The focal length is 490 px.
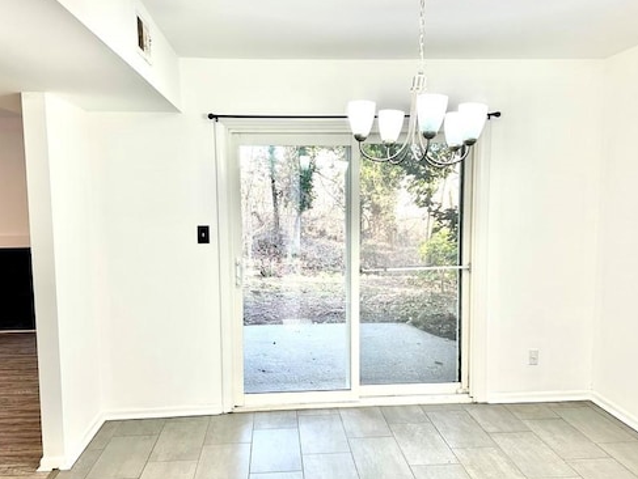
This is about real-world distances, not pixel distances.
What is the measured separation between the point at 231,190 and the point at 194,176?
257mm

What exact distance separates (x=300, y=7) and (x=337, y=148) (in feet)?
3.89

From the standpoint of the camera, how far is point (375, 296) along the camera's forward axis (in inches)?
137

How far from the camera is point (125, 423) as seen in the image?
319cm

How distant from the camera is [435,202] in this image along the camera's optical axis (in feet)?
11.4

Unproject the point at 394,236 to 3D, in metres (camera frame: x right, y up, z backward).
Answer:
(0.54, 0.02, -3.46)

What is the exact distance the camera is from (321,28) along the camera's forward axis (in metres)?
2.57

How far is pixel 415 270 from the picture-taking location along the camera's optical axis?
11.4 feet

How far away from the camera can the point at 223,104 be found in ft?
10.4

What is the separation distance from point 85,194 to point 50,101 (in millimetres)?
648

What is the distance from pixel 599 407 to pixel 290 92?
3018mm

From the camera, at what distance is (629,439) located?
2935 millimetres

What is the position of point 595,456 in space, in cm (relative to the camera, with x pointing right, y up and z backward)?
(156, -122, -275)

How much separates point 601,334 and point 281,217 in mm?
2367

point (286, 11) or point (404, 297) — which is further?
point (404, 297)

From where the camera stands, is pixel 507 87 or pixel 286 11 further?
pixel 507 87

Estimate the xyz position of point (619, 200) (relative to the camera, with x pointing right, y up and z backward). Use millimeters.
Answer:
(1954, 251, -3194)

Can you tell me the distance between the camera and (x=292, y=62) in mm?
3168

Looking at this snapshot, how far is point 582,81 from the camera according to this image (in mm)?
3318

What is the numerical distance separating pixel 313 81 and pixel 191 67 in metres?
0.79

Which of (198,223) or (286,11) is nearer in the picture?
(286,11)
